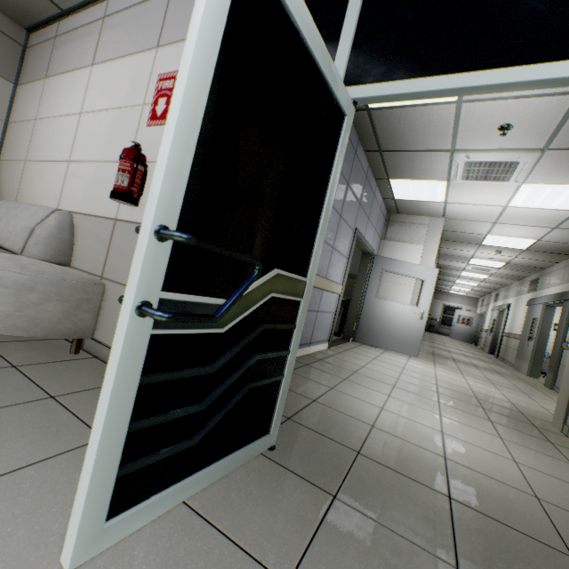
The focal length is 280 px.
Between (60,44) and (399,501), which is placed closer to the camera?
(399,501)

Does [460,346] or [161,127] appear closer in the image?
[161,127]

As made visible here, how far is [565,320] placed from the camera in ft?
21.6

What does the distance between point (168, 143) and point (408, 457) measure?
217 cm

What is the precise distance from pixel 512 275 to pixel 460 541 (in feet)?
40.9

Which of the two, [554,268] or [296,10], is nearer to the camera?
[296,10]

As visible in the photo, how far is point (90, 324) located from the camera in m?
2.21

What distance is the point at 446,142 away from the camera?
3.85 m

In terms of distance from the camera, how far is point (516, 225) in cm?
604

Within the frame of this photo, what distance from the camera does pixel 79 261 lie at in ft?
8.48

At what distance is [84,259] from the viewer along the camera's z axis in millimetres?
2559

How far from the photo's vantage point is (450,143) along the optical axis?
12.6 feet

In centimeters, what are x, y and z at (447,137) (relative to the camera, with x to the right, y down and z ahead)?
(214, -193, 373)

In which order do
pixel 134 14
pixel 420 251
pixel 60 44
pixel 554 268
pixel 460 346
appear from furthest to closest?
1. pixel 460 346
2. pixel 554 268
3. pixel 420 251
4. pixel 60 44
5. pixel 134 14

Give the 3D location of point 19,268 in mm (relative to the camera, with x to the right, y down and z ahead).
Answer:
(-1794, -105, 1923)

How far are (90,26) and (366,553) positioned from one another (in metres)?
4.80

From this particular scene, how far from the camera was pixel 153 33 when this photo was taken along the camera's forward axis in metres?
2.46

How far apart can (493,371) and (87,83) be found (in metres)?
9.73

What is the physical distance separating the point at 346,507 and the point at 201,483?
0.66 m

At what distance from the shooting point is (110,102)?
265cm

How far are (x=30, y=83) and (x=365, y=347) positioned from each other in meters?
6.83

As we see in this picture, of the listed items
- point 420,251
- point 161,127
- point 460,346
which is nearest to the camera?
point 161,127

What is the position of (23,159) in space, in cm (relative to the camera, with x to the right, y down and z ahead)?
(-309, -148, 337)
